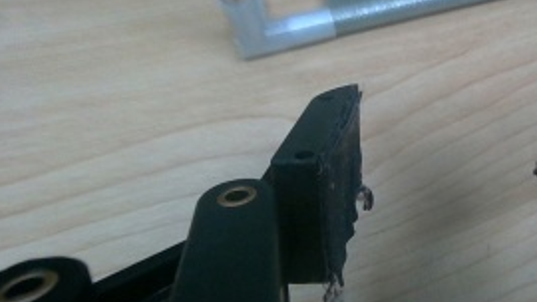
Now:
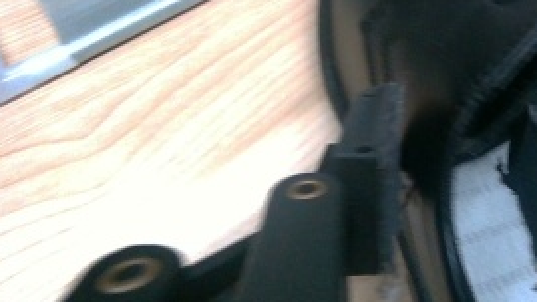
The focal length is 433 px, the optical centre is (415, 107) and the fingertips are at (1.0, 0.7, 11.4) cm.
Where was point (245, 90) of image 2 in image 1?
[521, 127]
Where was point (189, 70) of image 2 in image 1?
[455, 79]
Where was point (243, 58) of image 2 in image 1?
[522, 84]
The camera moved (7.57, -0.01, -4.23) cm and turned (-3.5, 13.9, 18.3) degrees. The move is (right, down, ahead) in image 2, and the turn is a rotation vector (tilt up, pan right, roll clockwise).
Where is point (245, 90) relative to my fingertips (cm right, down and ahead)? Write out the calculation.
Same point in image 1: (521, 127)
Lens distortion: small
Without the rotation = (521, 127) rotated by (3.5, -13.9, -18.3) degrees = (412, 84)
Shift in x = 412 - 245 = 167 px
Pixels from centre = 412 - 415 = -3 px
Depth = (focal length · move right - pixels from centre · move ahead) / shift = (433 · 7.57 - (-3) · (-4.23)) / 167 = (3277.81 - 12.69) / 167 = 3265.12 / 167 = 19.6 cm
Right of the camera = (x - centre x) · depth / focal length = (245 - 415) · 19.6 / 433 = -7.7 cm
Down from the camera = (y - centre y) · depth / focal length = (90 - 107) · 19.6 / 433 = -0.8 cm
From the fingertips = (right, down, depth) - fingertips = (-7.7, -0.8, 19.6) - (1.0, 0.7, 11.4) = (-8.7, -1.5, 8.2) cm
Would the fingertips close on that exact spot? no
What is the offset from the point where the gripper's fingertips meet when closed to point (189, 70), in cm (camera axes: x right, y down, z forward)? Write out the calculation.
Same point in image 1: (455, 79)
Lens distortion: small
Without the rotation = (455, 79) rotated by (3.5, -13.9, -18.3) degrees = (336, 58)
Shift in x = 336 - 189 = 147 px
Pixels from centre = 336 - 415 = -79 px
Depth = (focal length · move right - pixels from centre · move ahead) / shift = (433 · 7.57 - (-79) · (-4.23)) / 147 = (3277.81 - 334.17) / 147 = 2943.64 / 147 = 20.0 cm
Right of the camera = (x - centre x) · depth / focal length = (189 - 415) · 20.0 / 433 = -10.4 cm
Down from the camera = (y - centre y) · depth / focal length = (70 - 107) · 20.0 / 433 = -1.7 cm
From the fingertips = (right, down, depth) - fingertips = (-10.4, -1.7, 20.0) - (1.0, 0.7, 11.4) = (-11.4, -2.4, 8.6) cm
Would the fingertips close on that exact spot? no
